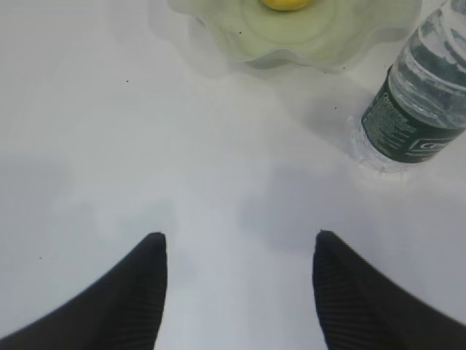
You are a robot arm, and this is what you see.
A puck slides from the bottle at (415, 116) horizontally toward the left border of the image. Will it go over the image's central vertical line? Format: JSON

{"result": "yes"}

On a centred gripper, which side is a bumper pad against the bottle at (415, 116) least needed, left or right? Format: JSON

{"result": "left"}

